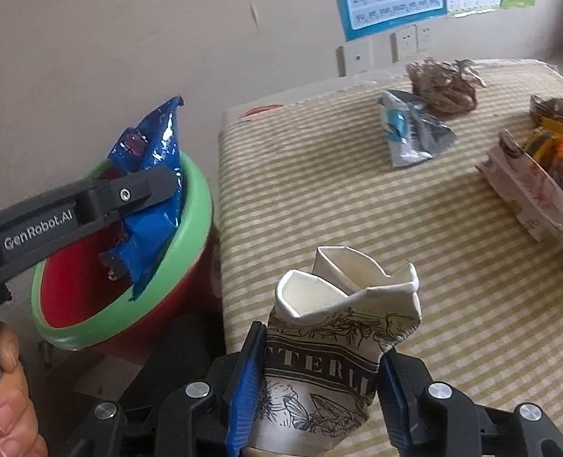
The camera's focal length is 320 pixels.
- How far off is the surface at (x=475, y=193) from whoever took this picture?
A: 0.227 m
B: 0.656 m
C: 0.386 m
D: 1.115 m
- A
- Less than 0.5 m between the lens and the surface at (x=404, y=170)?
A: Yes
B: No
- A
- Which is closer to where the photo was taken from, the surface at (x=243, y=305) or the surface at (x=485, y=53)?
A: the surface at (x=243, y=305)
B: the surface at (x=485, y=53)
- A
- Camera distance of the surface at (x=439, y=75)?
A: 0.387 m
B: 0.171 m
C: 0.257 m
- C
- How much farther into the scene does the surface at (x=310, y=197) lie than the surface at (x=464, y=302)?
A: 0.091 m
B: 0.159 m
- A
